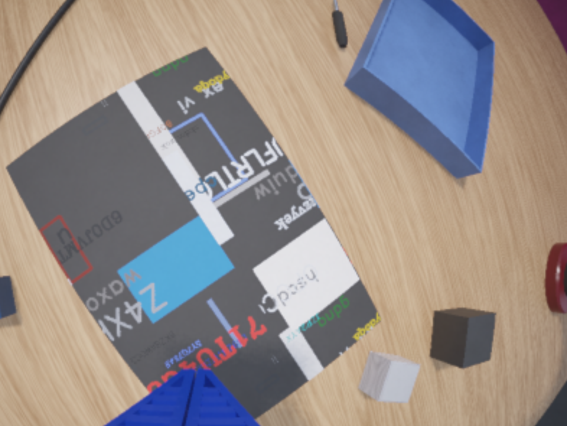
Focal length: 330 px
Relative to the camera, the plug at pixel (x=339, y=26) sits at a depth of 236 mm.
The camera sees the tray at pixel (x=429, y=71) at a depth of 271 mm.
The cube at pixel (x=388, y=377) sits 187 mm from the camera.
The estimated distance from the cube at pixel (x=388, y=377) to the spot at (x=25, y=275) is 239 mm.
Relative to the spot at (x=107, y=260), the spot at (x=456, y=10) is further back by 147 mm.
